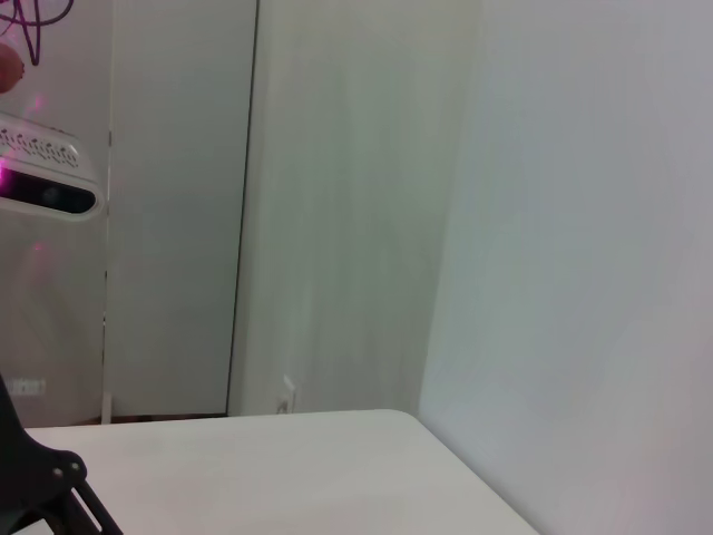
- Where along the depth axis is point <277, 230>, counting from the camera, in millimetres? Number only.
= 1567
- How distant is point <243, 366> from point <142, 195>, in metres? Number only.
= 0.515
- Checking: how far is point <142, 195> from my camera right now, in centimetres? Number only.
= 165.8
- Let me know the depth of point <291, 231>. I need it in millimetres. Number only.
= 1504
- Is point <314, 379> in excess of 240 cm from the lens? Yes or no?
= No
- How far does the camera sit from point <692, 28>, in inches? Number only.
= 17.5
